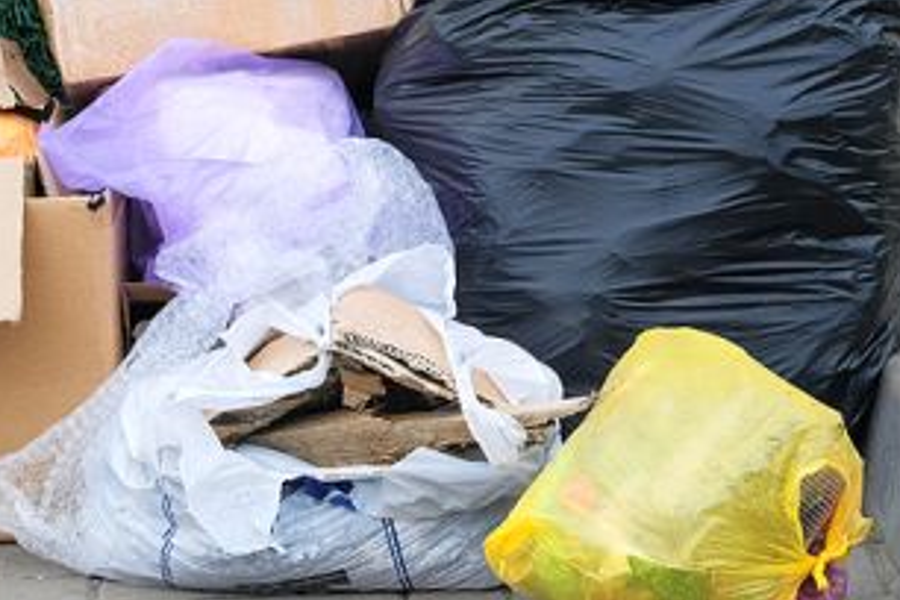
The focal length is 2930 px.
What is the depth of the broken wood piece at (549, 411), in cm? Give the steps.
Edge pixels: (507, 415), (594, 401)
Actual size ≈ 13.1 cm
Apparent size = √((594 − 507)² + (415 − 401)²) = 88 px
Depth = focal length × actual size ÷ apparent size = 2930 × 13.1 ÷ 88 = 436.2 cm
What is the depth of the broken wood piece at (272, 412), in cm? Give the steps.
Edge pixels: (215, 434), (342, 388)
Actual size ≈ 20.2 cm
Apparent size = √((342 − 215)² + (434 − 388)²) = 135 px
Depth = focal length × actual size ÷ apparent size = 2930 × 20.2 ÷ 135 = 438.4 cm
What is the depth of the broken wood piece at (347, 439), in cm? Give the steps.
Edge pixels: (248, 442), (471, 439)
Actual size ≈ 33.4 cm
Apparent size = √((471 − 248)² + (442 − 439)²) = 223 px
Depth = focal length × actual size ÷ apparent size = 2930 × 33.4 ÷ 223 = 438.8 cm
